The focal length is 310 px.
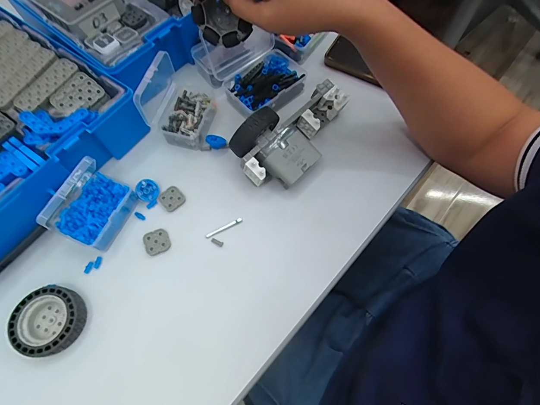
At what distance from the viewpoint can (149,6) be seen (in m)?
0.39

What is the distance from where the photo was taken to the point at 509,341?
0.21m

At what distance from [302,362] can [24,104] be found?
451 millimetres

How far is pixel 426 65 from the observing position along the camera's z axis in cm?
28.2

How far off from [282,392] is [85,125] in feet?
1.33

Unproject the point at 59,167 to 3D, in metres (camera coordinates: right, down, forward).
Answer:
(-0.211, -0.035, 0.311)

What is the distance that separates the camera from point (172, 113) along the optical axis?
375 millimetres

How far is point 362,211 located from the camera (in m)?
0.35

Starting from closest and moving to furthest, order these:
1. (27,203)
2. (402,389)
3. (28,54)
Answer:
1. (402,389)
2. (27,203)
3. (28,54)

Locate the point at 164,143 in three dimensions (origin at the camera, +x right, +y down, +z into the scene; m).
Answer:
(-0.130, -0.073, 0.382)

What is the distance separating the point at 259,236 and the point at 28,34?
36.4 cm

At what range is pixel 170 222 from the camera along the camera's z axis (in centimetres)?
33.9

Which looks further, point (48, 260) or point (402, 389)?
point (48, 260)

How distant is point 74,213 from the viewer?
317mm

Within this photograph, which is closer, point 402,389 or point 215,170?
point 402,389

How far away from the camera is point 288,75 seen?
398mm

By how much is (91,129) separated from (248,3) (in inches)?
7.83

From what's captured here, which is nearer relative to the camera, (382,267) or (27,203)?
(27,203)

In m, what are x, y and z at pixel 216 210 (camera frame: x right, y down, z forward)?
(-0.060, 0.009, 0.348)

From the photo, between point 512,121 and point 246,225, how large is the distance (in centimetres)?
27.7

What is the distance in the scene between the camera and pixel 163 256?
328 mm

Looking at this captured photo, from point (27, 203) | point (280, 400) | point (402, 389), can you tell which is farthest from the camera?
point (280, 400)

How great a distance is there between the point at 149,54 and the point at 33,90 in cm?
12.9
